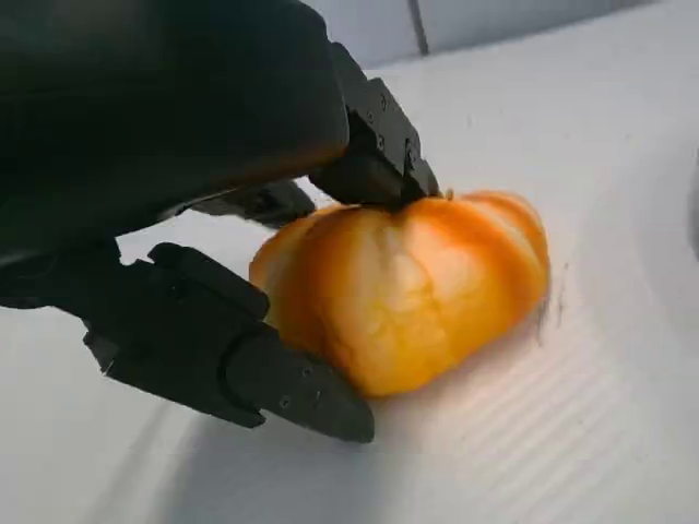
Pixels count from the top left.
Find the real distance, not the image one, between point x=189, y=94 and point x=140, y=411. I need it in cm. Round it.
17
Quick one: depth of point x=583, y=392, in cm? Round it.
13
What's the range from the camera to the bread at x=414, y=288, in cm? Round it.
12
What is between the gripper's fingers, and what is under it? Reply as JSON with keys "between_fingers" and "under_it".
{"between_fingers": "bread roll", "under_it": "white surface"}
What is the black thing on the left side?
a robotic gripper
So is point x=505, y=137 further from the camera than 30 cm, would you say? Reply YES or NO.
NO
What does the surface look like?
plain white surface
